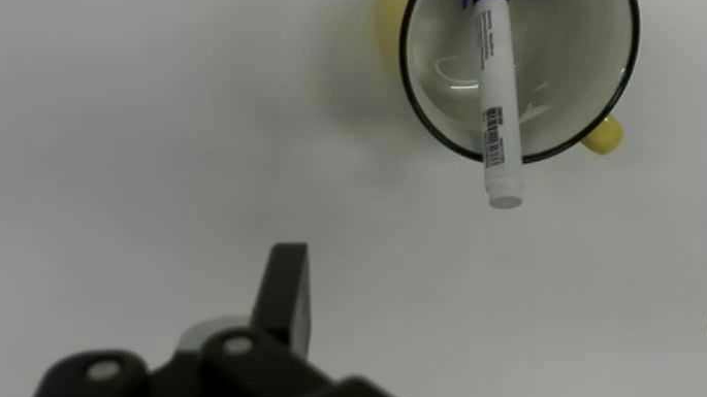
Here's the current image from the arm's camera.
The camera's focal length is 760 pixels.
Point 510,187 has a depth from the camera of 282 millimetres.
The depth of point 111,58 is 353 millimetres.
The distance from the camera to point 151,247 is 389 millimetres.
